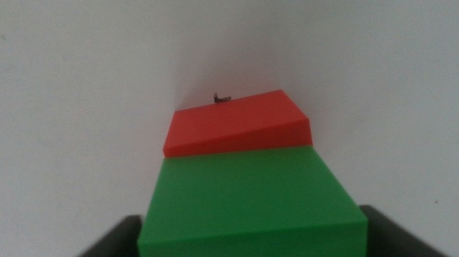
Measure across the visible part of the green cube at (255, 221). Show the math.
Physical size ≈ 5.3 cm
Edges: (145, 221), (366, 221)
Apparent size = 366 − 145 = 221 px
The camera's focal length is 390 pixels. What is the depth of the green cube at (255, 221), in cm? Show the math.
Depth = focal length × physical size / apparent size = 390 × 5.3 / 221 = 9.4 cm
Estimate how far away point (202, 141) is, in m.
0.126
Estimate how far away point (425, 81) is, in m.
0.173
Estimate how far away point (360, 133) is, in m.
0.177
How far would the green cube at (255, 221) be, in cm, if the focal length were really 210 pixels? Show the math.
Depth = focal length × physical size / apparent size = 210 × 5.3 / 221 = 5.0 cm
